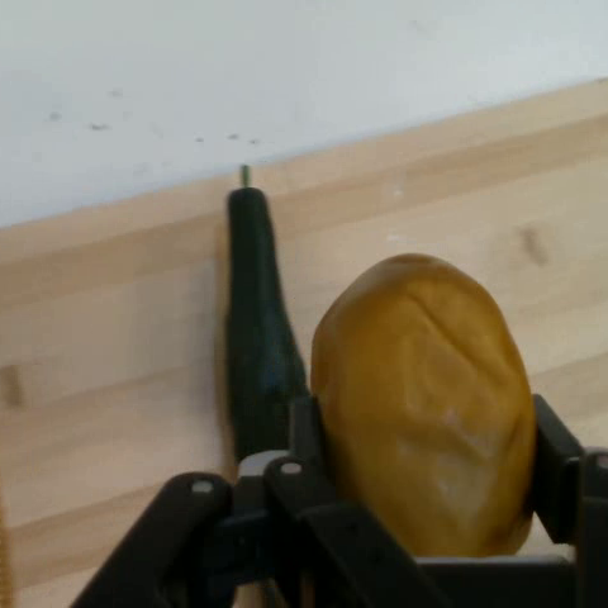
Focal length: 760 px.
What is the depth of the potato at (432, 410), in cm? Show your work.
Real size ≈ 4.4 cm
Edges: (329, 441), (528, 382)
Size in the image = √((528 - 329)² + (441 - 382)²) = 208 px
Depth = focal length × real size / size in the image = 760 × 4.4 / 208 = 16.1 cm
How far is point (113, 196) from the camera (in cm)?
39.6
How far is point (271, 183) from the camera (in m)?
0.383
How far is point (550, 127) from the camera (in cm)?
39.8
